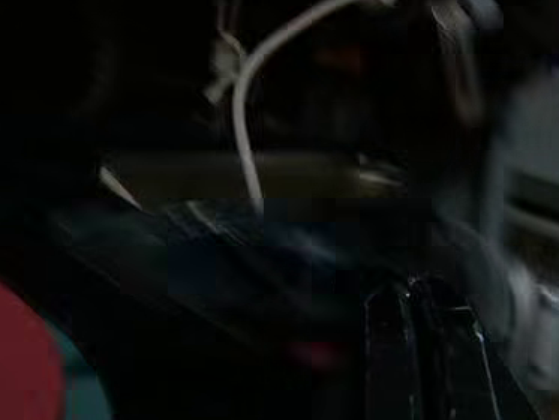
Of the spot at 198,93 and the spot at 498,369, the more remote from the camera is the spot at 198,93.
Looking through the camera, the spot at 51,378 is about 21 cm away.
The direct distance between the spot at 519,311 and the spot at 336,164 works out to 67 cm.
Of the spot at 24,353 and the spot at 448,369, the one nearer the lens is the spot at 448,369.
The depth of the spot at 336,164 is 88 cm.
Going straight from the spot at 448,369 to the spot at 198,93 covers 72 cm.
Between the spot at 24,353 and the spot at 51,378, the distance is 2 cm.
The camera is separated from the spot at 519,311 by 22 cm.
